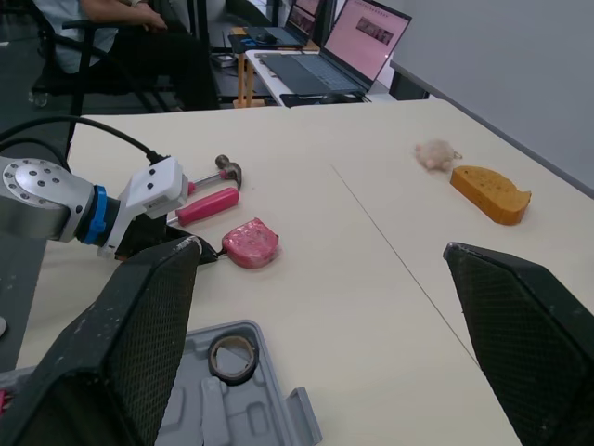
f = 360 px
real distance pixel (87, 211) to pixel (183, 263):
28.1 cm
pixel (181, 335) camera distance:
8.6 cm
distance between pixel (181, 335) and pixel (225, 297):
28.7 cm
pixel (100, 310) distance from viewpoint:
6.3 cm
pixel (194, 178) compared to pixel (183, 263), nearer:
Pixel (183, 263)
